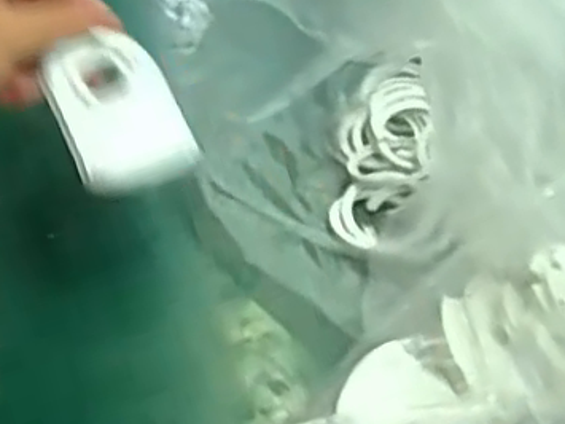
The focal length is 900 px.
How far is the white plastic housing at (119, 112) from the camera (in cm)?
44.5
